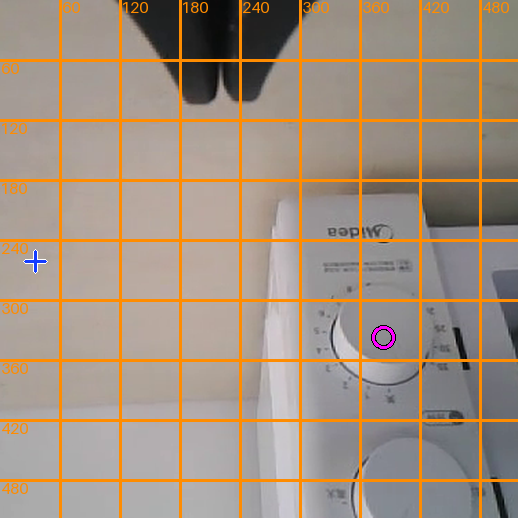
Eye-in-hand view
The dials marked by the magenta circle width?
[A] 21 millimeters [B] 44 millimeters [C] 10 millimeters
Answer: [B]
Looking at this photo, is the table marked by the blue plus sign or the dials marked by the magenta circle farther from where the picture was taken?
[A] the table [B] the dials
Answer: [A]
